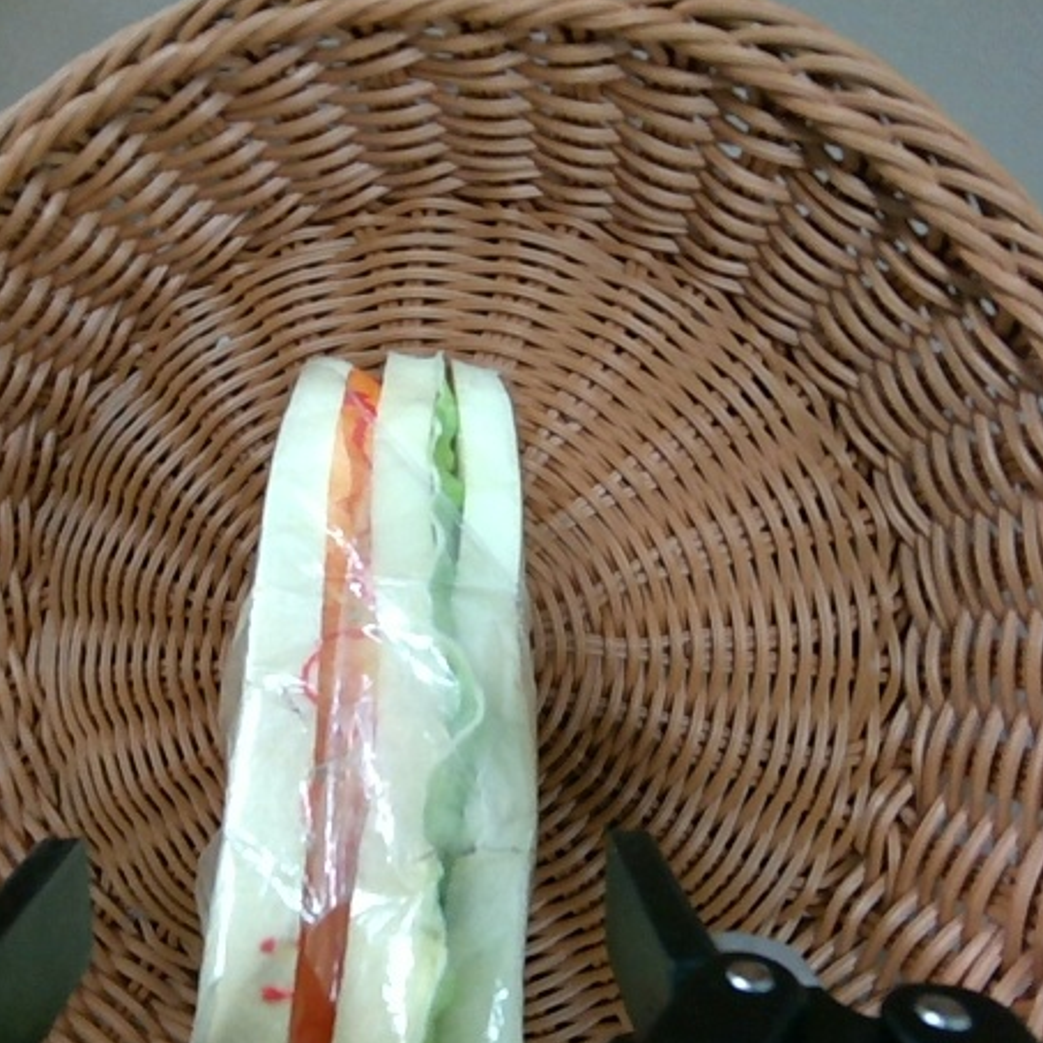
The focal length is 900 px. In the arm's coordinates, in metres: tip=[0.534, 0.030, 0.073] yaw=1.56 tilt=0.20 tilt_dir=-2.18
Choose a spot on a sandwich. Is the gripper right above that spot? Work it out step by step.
Sandwich: at (390, 694)
Where the gripper would land: (340, 807)
Error right in the picture ≈ 0.013 m
Error up in the picture ≈ 0.026 m
Picture right, in the arm's axes = (cos(yaw), sin(yaw)) = (cos(1.56), sin(1.56)) = (0.011, 1.000)
Picture up, in the arm's axes = (-sin(yaw), cos(yaw)) = (-1.000, 0.011)
Move = error right × picture right + error up × picture up = 0.013 × (0.011, 1.000) + 0.026 × (-1.000, 0.011) = (-0.026, 0.013) m
New position = tip + move = (0.534, 0.030) + (-0.026, 0.013) = (0.508, 0.043) m
Distance to move = √((-0.026)² + 0.013²) = 0.029 m
Lined up (within 0.02 m)? 0.029 ≥ 0.02, so no
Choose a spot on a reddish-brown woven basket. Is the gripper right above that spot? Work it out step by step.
Reddish-brown woven basket: at (770, 535)
Where the gripper would land: (340, 807)
Error right in the picture ≈ 0.089 m
Error up in the picture ≈ 0.046 m
Picture right, in the arm's axes = (cos(yaw), sin(yaw)) = (cos(1.56), sin(1.56)) = (0.011, 1.000)
Picture up, in the arm's axes = (-sin(yaw), cos(yaw)) = (-1.000, 0.011)
Move = error right × picture right + error up × picture up = 0.089 × (0.011, 1.000) + 0.046 × (-1.000, 0.011) = (-0.045, 0.090) m
New position = tip + move = (0.534, 0.030) + (-0.045, 0.090) = (0.489, 0.120) m
Distance to move = √((-0.045)² + 0.090²) = 0.101 m
Lined up (within 0.02 m)? 0.101 ≥ 0.02, so no
